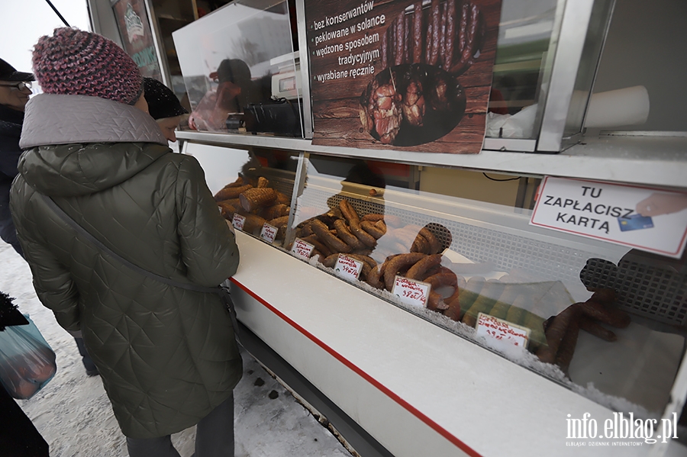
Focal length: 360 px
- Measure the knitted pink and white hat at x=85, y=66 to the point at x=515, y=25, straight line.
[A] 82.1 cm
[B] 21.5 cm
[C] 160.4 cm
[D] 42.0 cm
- A
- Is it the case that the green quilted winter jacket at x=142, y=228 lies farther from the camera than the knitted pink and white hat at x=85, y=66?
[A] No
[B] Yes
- B
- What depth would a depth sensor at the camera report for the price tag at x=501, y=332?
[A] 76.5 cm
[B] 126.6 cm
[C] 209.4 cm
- A
